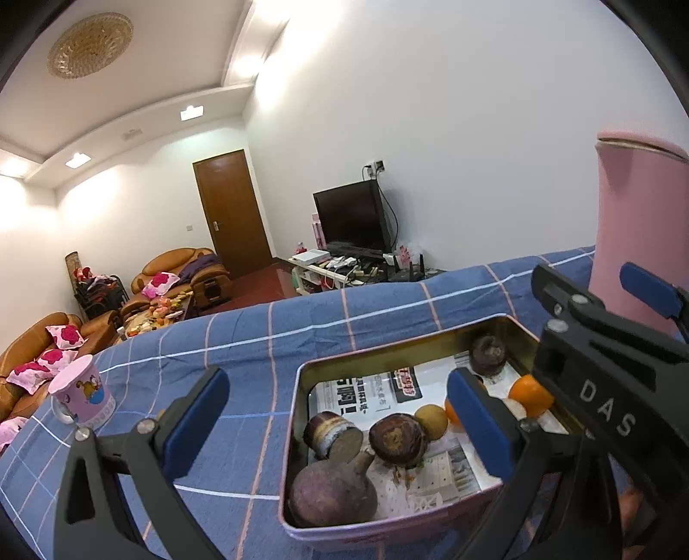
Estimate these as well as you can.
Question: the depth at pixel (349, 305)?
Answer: approx. 28.8 centimeters

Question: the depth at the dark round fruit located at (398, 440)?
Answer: approx. 15.1 centimeters

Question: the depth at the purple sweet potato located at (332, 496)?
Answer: approx. 10.3 centimeters

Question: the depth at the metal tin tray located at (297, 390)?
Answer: approx. 19.4 centimeters

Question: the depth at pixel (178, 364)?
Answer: approx. 29.4 centimeters

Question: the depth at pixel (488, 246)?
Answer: approx. 106.3 centimeters

